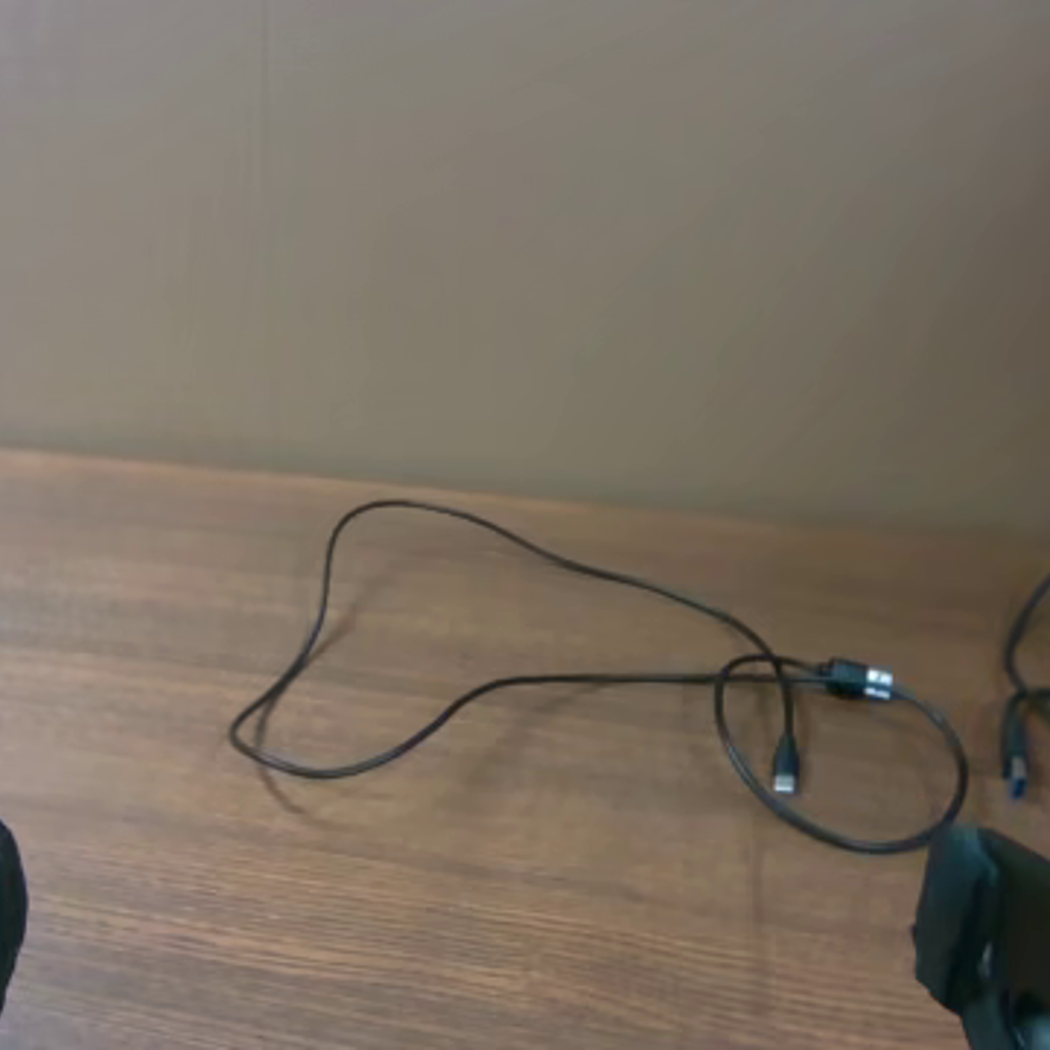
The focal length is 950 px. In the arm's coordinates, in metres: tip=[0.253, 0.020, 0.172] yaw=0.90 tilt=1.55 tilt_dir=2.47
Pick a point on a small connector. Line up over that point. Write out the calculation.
Small connector: pixel (856, 681)
Where the gripper would land: below the image
Error right in the image ≈ 0.182 m
Error up in the image ≈ 0.299 m
Image right, in the arm's axes = (cos(yaw), sin(yaw)) = (cos(0.90), sin(0.90)) = (0.622, 0.783)
Image up, in the arm's axes = (-sin(yaw), cos(yaw)) = (-0.783, 0.622)
Move = error right × image right + error up × image up = 0.182 × (0.622, 0.783) + 0.299 × (-0.783, 0.622) = (-0.121, 0.328) m
Goal = tip + move = (0.253, 0.020) + (-0.121, 0.328) = (0.132, 0.348) m
Distance to move = √((-0.121)² + 0.328²) = 0.350 m
Already lined up (within 0.02 m)? 0.350 ≥ 0.02, so no
